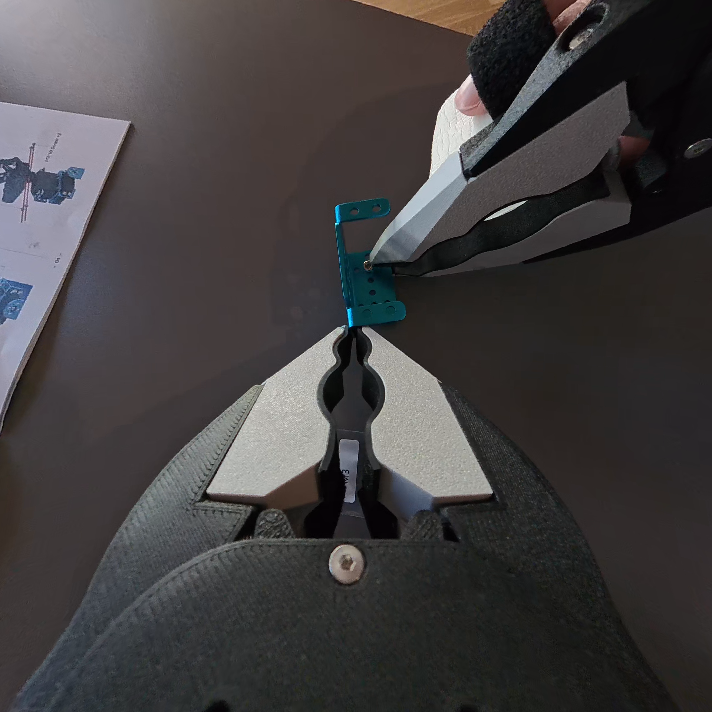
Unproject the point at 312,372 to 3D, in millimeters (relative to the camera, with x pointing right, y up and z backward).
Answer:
(-15, -6, -102)

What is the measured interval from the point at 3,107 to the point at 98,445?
0.253 metres

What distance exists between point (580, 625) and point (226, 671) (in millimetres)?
52

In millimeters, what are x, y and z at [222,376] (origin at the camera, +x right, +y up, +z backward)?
(-74, -11, -165)

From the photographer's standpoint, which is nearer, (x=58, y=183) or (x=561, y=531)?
(x=561, y=531)

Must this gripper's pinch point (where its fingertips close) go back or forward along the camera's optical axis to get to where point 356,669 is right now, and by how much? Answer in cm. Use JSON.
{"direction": "back", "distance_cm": 11.3}

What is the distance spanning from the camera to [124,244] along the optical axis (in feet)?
0.604

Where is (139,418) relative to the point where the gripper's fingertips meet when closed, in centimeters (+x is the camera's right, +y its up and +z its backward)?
(-11.7, -4.8, -1.0)

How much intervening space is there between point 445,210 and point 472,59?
45 millimetres

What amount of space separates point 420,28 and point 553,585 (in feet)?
0.978

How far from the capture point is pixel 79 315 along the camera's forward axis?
177 millimetres

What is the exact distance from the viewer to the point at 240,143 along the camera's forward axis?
0.192 m

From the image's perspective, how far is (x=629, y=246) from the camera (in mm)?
164

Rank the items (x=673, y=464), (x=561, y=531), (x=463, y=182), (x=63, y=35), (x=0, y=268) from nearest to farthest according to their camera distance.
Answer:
1. (x=561, y=531)
2. (x=463, y=182)
3. (x=673, y=464)
4. (x=0, y=268)
5. (x=63, y=35)

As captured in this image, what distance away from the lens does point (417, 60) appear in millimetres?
195

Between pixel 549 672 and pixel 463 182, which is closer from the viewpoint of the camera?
pixel 549 672

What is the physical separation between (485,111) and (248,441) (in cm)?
14.1

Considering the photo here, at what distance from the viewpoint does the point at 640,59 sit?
70 mm

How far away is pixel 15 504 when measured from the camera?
159 mm

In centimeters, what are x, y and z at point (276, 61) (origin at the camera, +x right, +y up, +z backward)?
(-5.4, 20.0, -20.3)

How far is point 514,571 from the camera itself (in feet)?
0.161

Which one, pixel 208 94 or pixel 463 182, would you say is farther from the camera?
pixel 208 94

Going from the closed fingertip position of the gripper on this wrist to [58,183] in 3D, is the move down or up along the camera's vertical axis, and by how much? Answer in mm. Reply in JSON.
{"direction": "up", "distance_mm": 98}

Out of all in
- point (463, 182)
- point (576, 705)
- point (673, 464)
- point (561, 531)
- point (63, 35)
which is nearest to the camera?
point (576, 705)

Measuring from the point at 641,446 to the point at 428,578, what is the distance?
159mm

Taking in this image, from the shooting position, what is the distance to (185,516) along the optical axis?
2.40 inches

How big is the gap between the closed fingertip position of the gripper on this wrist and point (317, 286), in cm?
3.8
